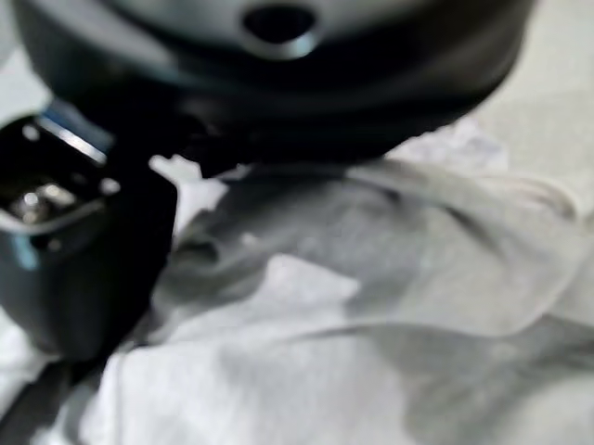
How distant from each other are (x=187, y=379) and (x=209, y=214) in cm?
4.5

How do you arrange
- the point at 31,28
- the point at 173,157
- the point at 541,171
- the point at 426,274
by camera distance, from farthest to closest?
the point at 541,171, the point at 426,274, the point at 173,157, the point at 31,28

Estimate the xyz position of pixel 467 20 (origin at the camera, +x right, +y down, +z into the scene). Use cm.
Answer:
(2.3, -2.8, 3.7)

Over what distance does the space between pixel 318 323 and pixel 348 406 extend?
0.021 metres

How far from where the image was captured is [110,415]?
0.067 m

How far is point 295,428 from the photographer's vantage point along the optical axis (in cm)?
6.5

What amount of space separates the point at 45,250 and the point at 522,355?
4.72 inches

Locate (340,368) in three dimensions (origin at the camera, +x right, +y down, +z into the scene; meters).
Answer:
(0.011, 0.035, 0.071)

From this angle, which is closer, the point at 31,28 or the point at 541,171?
the point at 31,28

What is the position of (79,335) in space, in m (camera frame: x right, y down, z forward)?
(-0.050, 0.024, 0.064)

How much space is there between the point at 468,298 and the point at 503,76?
68mm

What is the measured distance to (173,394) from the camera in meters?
0.067

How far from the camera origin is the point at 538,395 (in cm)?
7.5

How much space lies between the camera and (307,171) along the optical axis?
83 mm

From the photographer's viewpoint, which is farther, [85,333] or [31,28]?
[85,333]

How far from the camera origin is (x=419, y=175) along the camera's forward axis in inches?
3.23

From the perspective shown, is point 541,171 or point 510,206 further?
point 541,171

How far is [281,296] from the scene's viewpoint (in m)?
0.077

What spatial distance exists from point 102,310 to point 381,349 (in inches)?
2.74

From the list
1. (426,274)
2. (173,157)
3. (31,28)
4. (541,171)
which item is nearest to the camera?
(31,28)

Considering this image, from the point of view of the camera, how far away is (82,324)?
62 mm

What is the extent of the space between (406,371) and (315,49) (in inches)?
3.05

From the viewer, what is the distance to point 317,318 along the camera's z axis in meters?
0.074
